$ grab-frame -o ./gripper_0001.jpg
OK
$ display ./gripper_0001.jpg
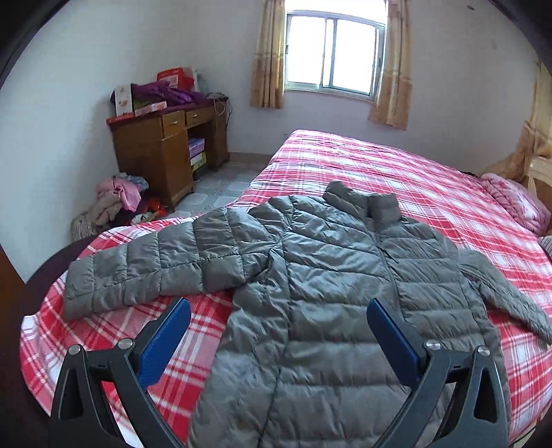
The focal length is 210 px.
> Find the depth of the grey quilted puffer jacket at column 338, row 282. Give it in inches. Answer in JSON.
{"result_in": 12.2}
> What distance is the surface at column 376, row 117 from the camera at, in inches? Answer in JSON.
{"result_in": 66.0}
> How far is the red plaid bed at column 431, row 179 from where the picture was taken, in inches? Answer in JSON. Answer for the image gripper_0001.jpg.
{"result_in": 31.7}
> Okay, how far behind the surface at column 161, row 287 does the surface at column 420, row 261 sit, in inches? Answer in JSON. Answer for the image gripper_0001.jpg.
{"result_in": 3.3}
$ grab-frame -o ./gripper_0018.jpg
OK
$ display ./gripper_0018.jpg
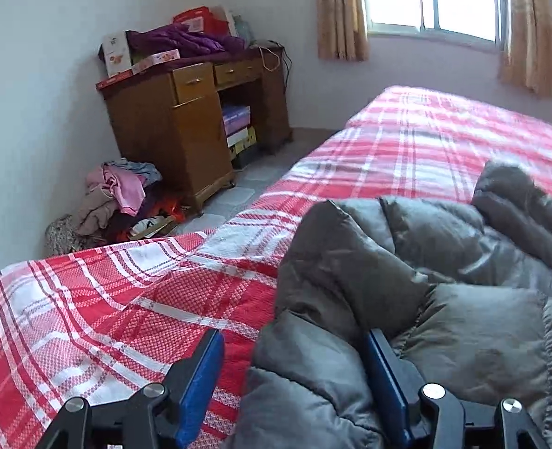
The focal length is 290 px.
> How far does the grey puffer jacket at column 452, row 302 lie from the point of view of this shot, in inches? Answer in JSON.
{"result_in": 4.3}
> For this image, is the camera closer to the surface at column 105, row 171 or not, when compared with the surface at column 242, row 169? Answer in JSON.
{"result": true}
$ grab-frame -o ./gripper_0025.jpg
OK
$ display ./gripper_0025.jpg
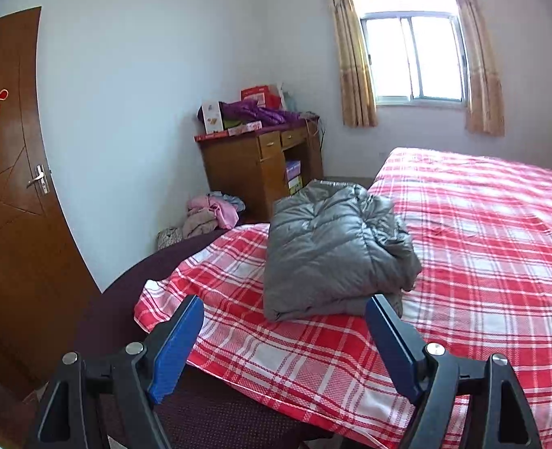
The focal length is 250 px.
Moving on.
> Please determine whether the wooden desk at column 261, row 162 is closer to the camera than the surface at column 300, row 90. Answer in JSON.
{"result": true}
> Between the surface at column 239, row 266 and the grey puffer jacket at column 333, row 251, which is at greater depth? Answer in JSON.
{"result": "surface at column 239, row 266"}
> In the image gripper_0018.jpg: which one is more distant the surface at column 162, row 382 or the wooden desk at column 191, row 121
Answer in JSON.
{"result": "wooden desk at column 191, row 121"}
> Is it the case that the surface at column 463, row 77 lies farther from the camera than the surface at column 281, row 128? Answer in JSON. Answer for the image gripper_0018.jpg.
{"result": false}
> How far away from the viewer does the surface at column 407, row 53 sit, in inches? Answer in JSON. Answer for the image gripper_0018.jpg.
{"result_in": 58.7}
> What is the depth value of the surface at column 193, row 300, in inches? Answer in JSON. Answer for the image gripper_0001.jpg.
{"result_in": 11.3}
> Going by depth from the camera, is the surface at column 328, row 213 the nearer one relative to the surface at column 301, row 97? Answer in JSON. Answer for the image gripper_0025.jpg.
{"result": true}
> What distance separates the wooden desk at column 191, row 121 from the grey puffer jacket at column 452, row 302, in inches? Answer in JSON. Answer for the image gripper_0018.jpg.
{"result_in": 52.2}
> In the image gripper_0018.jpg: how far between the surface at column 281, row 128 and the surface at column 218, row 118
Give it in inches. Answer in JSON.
{"result_in": 27.9}
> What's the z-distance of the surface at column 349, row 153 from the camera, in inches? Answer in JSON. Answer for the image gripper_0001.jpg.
{"result_in": 36.4}
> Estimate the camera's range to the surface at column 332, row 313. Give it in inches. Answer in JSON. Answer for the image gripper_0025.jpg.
{"result_in": 12.9}
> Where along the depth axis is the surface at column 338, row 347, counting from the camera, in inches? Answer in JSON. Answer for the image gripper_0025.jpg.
{"result_in": 11.4}
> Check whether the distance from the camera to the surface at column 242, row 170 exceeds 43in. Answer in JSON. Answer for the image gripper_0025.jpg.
{"result": true}
